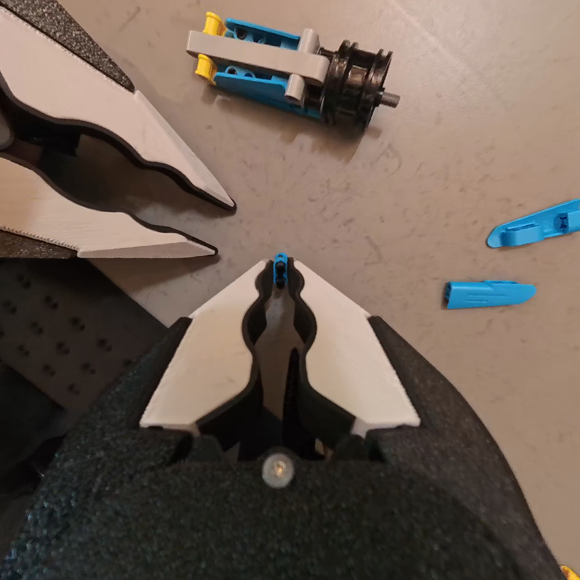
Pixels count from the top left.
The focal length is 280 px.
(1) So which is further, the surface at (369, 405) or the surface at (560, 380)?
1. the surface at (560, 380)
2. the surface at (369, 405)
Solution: 1.
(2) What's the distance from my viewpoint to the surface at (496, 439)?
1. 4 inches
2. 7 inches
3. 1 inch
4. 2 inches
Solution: 2.
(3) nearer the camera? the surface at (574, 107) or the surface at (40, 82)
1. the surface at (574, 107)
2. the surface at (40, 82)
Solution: 2.
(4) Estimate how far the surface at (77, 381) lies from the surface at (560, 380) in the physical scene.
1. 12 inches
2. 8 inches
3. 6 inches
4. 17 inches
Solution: 1.
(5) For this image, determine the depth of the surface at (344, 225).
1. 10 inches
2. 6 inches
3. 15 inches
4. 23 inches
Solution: 2.
